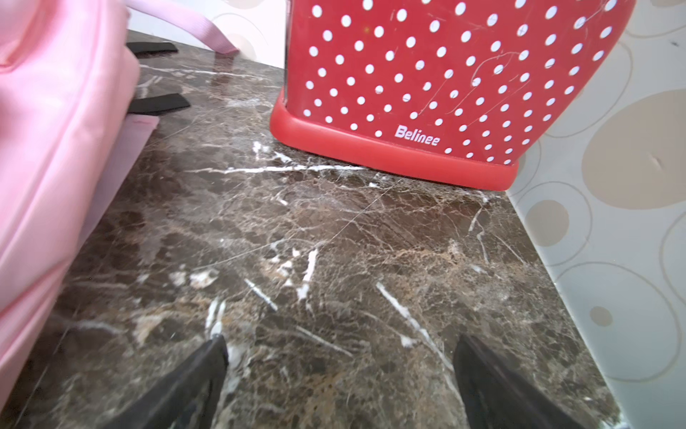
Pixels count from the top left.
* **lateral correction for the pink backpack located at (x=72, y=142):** left
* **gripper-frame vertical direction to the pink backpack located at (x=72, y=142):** up
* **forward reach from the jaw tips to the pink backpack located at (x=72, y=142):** 0.06 m
